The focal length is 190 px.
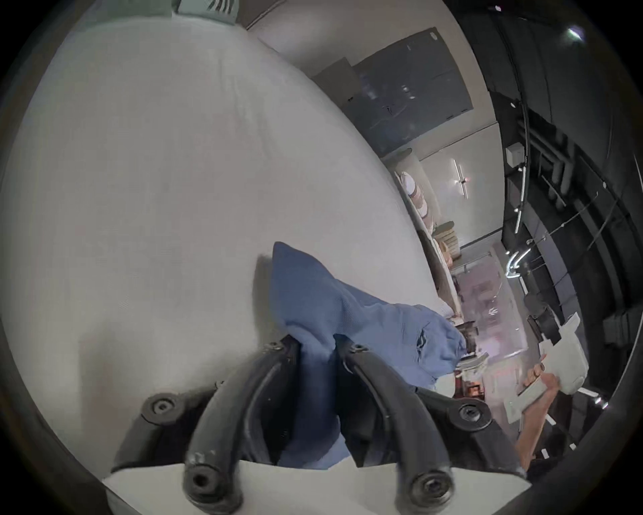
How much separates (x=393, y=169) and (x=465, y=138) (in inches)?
59.48

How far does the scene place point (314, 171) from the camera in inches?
10.38

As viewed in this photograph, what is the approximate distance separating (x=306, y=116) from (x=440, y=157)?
3393 mm

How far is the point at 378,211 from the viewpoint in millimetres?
474

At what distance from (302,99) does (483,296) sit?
324.13 inches

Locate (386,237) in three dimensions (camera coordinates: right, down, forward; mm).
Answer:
(154, -47, 436)

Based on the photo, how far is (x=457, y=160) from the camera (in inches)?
101.69

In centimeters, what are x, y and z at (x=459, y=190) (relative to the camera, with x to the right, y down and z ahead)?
(287.1, -138.3, 315.7)

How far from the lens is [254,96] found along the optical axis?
21.5cm

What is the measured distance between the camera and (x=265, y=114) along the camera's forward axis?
0.219 metres

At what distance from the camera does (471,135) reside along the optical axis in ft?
7.006

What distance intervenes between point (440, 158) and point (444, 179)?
518mm

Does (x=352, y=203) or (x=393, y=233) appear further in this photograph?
(x=393, y=233)

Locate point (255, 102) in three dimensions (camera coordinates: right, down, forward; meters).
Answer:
(-0.098, -0.226, 0.207)

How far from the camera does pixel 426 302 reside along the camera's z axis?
54.4 centimetres

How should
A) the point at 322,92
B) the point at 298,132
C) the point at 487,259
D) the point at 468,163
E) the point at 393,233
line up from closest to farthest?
the point at 298,132 < the point at 393,233 < the point at 322,92 < the point at 468,163 < the point at 487,259

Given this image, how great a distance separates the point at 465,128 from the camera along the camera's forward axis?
6.786ft

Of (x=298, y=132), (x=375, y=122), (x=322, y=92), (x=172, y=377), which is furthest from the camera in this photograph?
(x=375, y=122)

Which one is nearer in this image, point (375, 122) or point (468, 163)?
point (375, 122)

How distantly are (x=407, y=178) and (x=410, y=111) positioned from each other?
41.76 inches

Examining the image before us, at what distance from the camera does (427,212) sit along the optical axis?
120.02 inches

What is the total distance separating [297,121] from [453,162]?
12.076 feet
